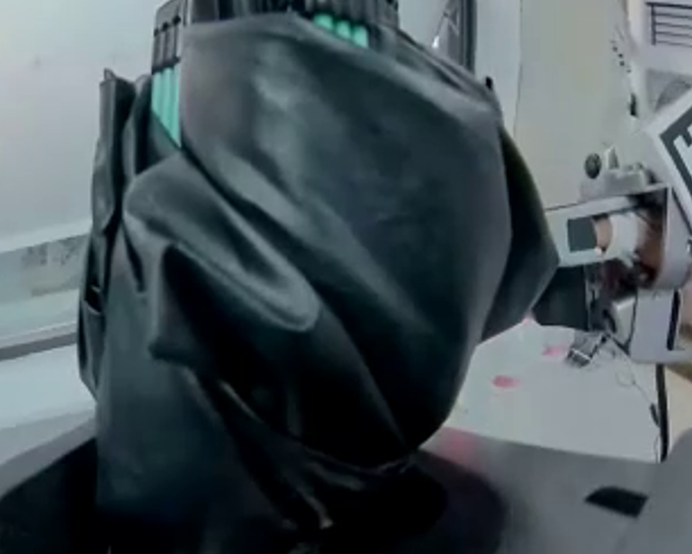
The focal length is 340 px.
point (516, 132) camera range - 68 in
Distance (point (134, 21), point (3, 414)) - 49 in
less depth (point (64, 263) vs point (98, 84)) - point (98, 84)
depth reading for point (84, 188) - 31 in
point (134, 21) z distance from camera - 28 in
